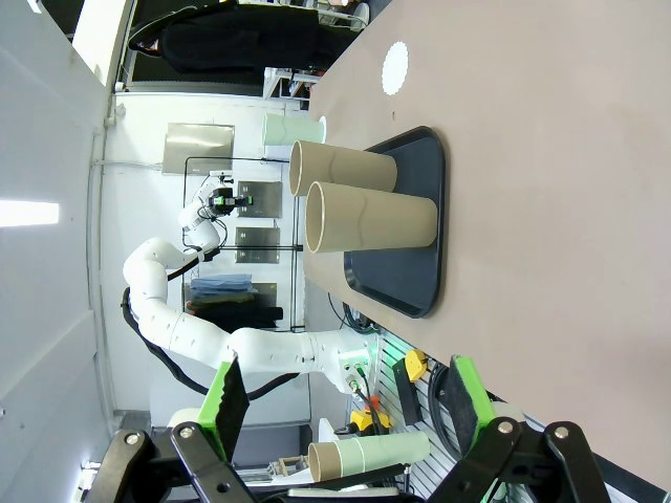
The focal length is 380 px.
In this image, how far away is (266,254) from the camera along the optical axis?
14.358 ft

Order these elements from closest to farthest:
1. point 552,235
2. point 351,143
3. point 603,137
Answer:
point 603,137
point 552,235
point 351,143

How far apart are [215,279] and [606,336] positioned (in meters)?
4.128

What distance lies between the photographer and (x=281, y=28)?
2.031 metres

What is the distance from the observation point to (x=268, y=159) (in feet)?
14.322

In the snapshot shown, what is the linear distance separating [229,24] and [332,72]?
1.616 metres

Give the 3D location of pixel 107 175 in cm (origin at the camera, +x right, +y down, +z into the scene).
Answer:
(-268.4, -99.9, 382.4)

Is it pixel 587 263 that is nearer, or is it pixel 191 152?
pixel 587 263

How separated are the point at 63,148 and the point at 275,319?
113.75 inches

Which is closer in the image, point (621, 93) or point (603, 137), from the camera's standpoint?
point (621, 93)

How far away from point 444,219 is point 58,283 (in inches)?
141.25

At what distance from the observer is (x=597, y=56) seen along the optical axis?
23.3 centimetres

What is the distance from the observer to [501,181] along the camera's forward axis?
366 millimetres

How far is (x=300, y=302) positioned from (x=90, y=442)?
2963mm

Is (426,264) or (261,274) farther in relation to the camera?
(261,274)

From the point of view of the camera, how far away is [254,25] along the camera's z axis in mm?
2010

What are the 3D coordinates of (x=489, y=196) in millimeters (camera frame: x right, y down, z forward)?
(163, -70, 386)

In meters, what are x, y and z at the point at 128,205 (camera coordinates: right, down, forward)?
(-2.408, -0.636, 3.922)

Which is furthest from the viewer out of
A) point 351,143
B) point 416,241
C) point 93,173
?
point 93,173

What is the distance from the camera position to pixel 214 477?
0.280 ft

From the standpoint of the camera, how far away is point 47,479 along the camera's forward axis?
2.028 m

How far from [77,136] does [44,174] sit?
0.801m

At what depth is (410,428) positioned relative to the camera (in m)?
0.809
